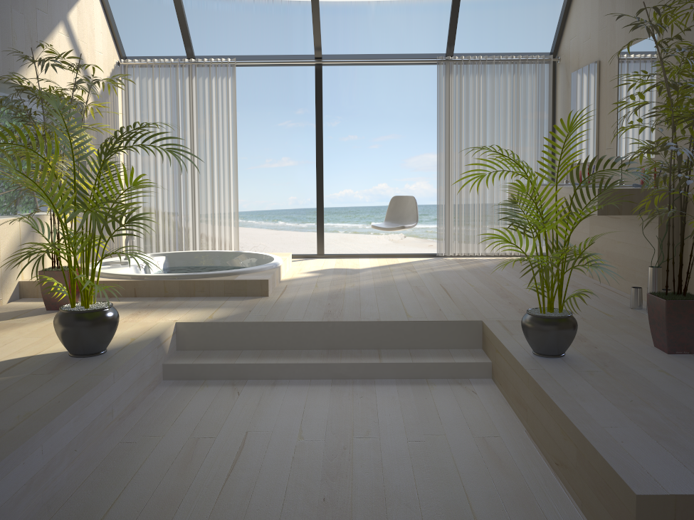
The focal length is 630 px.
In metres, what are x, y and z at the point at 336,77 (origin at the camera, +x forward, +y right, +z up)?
(16.50, -0.28, 4.85)

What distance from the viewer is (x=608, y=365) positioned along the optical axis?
2.88 m

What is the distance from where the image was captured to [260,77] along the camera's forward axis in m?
16.3

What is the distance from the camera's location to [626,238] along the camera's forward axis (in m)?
4.57

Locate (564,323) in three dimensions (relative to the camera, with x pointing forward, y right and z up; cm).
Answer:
(292, 100, -29)

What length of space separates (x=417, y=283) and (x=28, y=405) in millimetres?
3232

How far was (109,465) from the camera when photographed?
2.54 m

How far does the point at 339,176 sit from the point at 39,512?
1500 centimetres

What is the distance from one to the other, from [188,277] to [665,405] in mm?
3290

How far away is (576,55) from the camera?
19.2 ft

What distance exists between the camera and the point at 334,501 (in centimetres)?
224

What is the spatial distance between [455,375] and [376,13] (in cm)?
1460

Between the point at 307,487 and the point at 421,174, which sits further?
the point at 421,174

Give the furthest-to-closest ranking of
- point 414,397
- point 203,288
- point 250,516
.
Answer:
1. point 203,288
2. point 414,397
3. point 250,516

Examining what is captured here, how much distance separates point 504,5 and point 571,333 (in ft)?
48.6

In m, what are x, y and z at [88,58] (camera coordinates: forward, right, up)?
(5.72, -2.38, 1.86)

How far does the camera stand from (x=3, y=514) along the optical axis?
6.53 ft

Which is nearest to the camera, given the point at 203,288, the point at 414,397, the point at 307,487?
the point at 307,487

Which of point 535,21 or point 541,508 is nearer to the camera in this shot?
point 541,508

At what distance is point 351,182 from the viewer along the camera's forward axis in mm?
16855

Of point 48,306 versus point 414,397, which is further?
point 48,306

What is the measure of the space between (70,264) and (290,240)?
45.6ft

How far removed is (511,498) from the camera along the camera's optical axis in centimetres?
225
